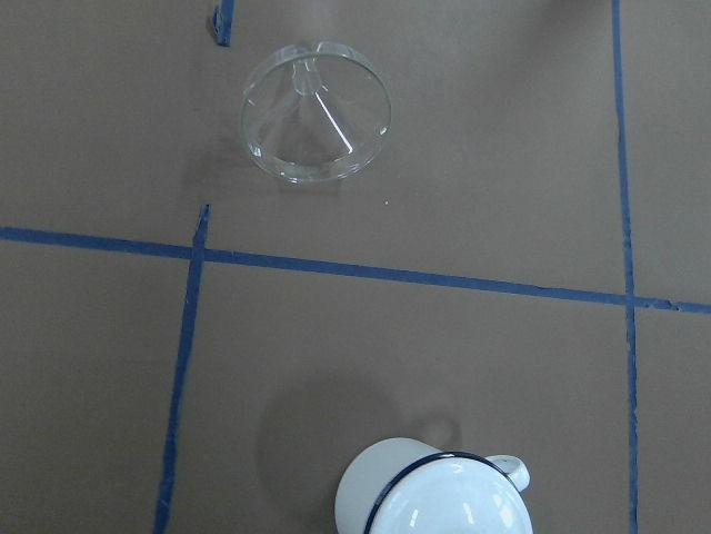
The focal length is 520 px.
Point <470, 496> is 105 mm above the table.
